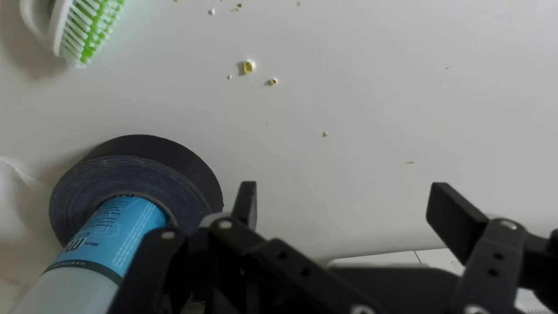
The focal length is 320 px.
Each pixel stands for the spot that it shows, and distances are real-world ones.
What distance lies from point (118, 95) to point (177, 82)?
57 millimetres

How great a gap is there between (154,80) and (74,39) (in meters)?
0.067

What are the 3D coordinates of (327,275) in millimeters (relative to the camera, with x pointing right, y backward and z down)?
(12, -82, 30)

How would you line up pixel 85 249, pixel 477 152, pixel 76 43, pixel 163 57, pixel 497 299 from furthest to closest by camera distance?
pixel 477 152 → pixel 163 57 → pixel 76 43 → pixel 85 249 → pixel 497 299

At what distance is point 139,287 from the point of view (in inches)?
3.34

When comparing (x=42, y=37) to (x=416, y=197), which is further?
(x=416, y=197)

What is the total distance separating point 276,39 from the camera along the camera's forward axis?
280 millimetres

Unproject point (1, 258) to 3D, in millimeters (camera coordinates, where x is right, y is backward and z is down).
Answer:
(-322, -370, 116)

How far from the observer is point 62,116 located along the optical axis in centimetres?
30.7

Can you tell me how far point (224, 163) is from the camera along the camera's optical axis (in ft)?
1.090

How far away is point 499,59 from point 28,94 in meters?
0.433

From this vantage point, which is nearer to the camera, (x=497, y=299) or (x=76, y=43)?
(x=497, y=299)

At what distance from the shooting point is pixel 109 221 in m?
0.258

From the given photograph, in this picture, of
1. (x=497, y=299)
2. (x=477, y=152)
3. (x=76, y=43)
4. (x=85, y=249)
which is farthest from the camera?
(x=477, y=152)

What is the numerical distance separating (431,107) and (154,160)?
26.3 cm

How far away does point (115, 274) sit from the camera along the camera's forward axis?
0.225 m

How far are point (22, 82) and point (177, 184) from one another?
6.71 inches

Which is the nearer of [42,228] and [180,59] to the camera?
[180,59]

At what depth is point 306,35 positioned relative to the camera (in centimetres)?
27.9

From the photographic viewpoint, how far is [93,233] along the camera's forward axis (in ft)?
0.805

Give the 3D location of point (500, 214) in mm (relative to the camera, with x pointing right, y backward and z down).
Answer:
(252, -367, 64)

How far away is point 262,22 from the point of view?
0.273m
